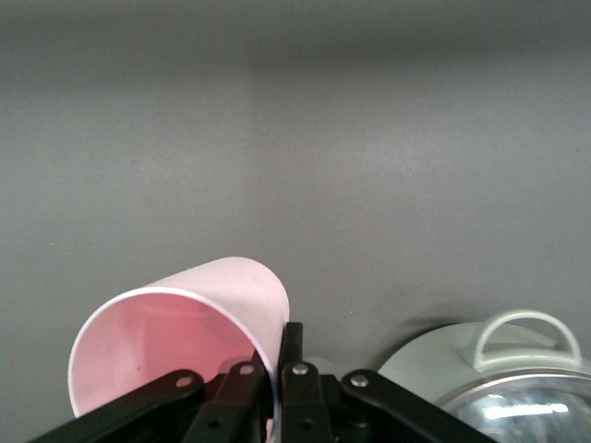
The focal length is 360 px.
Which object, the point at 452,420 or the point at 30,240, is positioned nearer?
the point at 452,420

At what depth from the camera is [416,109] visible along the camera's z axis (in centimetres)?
37.3

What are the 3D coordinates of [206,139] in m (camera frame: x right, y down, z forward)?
(-0.100, -0.091, 0.391)

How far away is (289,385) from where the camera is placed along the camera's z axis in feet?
0.356

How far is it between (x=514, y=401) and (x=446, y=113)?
26.8 cm

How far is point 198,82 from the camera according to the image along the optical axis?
1.289ft

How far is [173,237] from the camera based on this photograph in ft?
1.290

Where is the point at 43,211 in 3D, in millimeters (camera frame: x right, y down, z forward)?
(-292, -13, 407)

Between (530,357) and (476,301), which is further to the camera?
(476,301)

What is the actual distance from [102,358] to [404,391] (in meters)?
0.113

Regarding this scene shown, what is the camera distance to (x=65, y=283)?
403mm

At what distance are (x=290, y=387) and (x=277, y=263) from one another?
0.276 meters

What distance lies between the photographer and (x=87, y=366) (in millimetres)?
133

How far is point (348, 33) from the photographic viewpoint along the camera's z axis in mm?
380

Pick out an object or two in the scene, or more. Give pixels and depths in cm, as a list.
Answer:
- pink cup [186,343]: 19.1 cm

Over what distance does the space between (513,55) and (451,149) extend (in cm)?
11.6

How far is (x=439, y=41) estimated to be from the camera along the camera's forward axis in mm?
371
